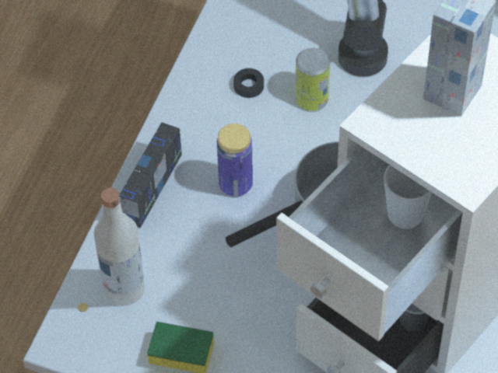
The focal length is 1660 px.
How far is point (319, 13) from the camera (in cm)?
336.5
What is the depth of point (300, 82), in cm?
316.2
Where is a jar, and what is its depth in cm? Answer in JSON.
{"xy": [235, 159], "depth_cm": 301.0}
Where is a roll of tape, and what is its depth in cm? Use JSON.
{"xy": [248, 89], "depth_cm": 323.4}
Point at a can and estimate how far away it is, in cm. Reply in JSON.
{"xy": [312, 79], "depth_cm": 313.9}
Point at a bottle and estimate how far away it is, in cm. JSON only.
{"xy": [118, 252], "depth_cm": 283.6}
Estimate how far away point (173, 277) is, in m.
3.016
